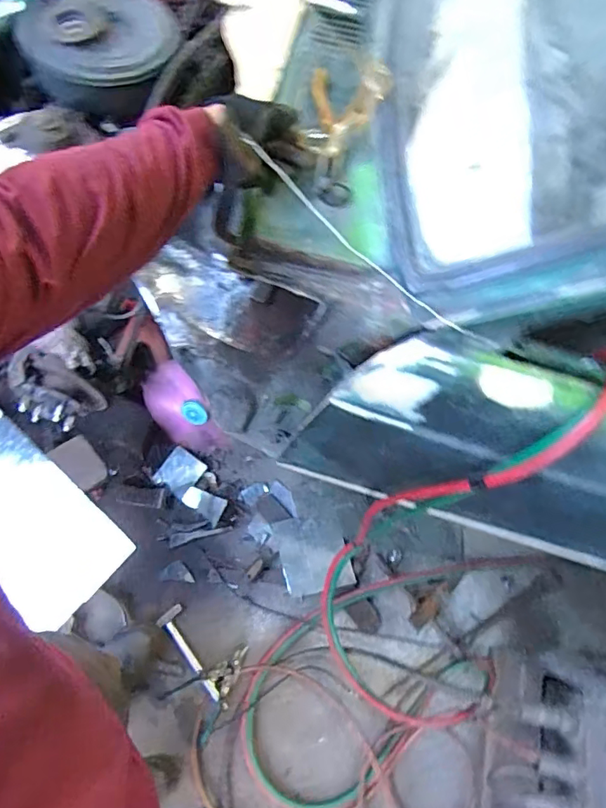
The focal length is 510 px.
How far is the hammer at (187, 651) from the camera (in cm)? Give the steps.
Opposite edges: (171, 607), (214, 703)
True size across the line of sight: about 27.9 cm
Size in pixels = sqrt((214 - 171)^2 + (703 - 607)^2) = 105 px
Distance from the camera = focal length * true size / size in pixels = 510 * 27.9 / 105 = 135.5 cm
